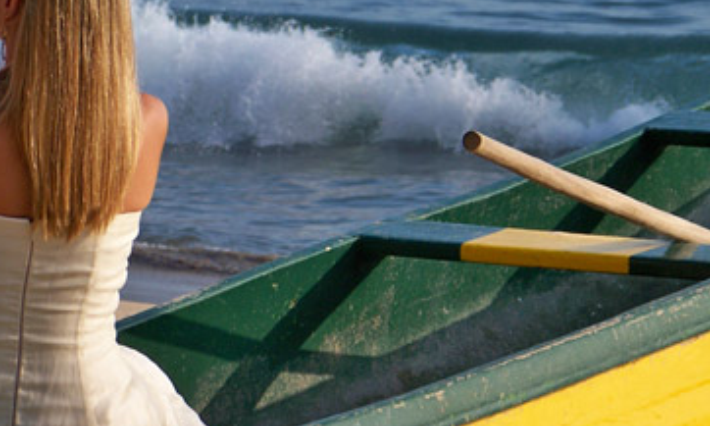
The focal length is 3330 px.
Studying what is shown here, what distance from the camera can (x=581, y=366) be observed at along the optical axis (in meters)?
7.03

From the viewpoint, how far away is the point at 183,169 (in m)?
22.1

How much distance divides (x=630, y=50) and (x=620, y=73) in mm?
561

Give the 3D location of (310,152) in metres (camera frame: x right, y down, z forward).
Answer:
(-0.32, -0.44, 23.87)

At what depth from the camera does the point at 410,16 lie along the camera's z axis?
1206 inches

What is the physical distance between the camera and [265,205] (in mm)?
19699

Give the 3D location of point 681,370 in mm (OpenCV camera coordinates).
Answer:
(730, 351, 7457)

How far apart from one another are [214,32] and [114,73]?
2424cm

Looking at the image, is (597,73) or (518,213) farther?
(597,73)

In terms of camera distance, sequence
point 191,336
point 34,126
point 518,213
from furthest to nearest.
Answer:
point 518,213
point 191,336
point 34,126

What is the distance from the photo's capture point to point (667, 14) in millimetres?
29713

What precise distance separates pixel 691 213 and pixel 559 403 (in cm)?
458

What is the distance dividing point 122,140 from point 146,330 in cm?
210

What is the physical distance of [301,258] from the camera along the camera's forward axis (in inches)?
344

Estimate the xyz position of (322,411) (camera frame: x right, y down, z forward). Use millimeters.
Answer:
(-86, 525, 8842)

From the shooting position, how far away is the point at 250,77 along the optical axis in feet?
90.3

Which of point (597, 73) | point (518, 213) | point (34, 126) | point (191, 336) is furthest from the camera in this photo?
point (597, 73)

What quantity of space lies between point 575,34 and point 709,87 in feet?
8.59

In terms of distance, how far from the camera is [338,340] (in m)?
9.04

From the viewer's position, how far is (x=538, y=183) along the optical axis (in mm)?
9624

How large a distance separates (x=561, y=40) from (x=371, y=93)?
2.75 metres

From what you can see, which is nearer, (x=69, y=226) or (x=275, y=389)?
(x=69, y=226)
